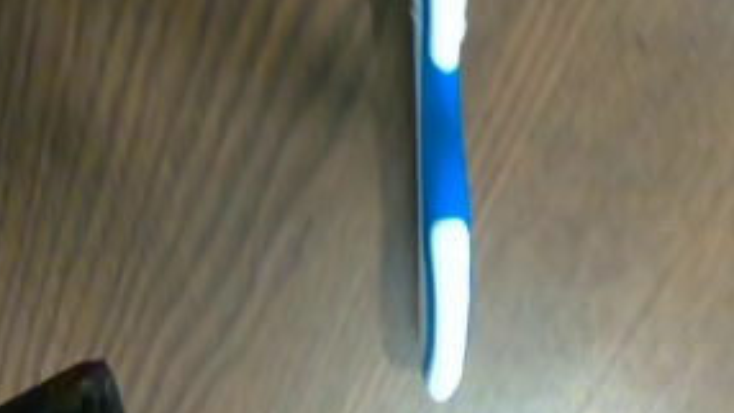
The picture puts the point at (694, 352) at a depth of 7.5 in.
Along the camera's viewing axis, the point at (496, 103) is 5.9 in out.
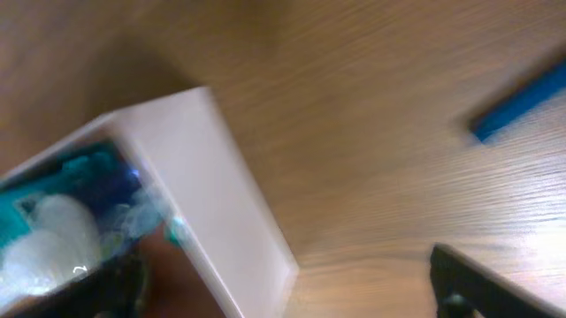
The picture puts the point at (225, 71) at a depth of 8.9 in.
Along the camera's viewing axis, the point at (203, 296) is 12.1 in out.
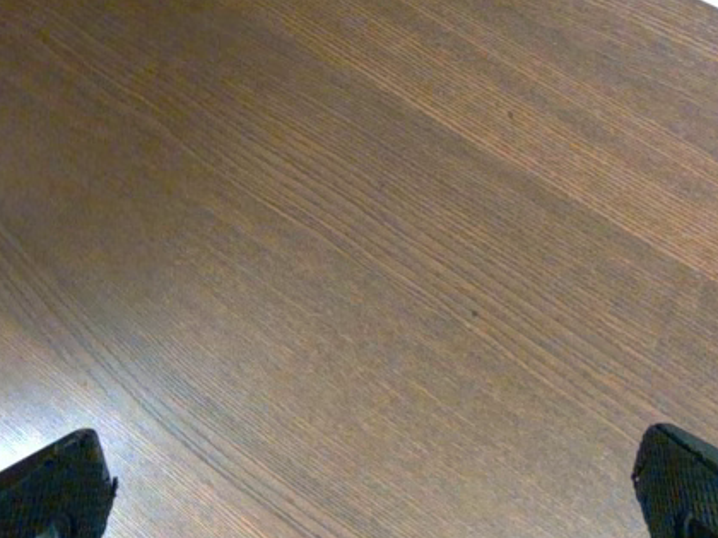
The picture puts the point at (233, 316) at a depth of 14.7 in.
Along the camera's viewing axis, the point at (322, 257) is 14.4 in out.
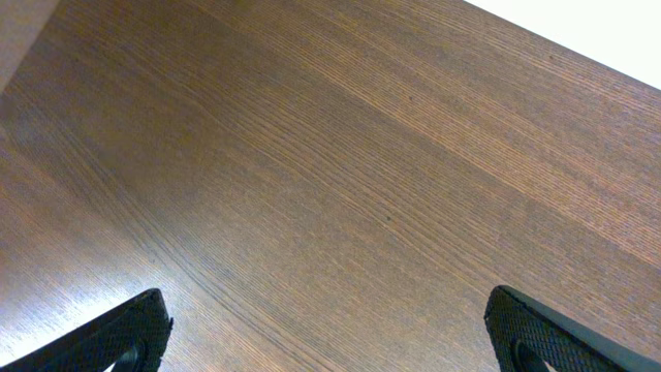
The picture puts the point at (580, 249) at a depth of 12.3 in.
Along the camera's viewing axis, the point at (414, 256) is 13.2 in out.
